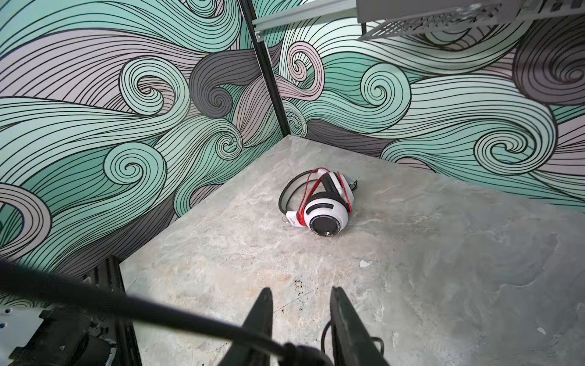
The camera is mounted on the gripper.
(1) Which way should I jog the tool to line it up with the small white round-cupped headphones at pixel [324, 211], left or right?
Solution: Right.
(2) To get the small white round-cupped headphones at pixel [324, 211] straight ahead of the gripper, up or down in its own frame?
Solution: Down.
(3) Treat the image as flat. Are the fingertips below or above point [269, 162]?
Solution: Below.
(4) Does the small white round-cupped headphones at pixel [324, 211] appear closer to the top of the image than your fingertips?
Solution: Yes.
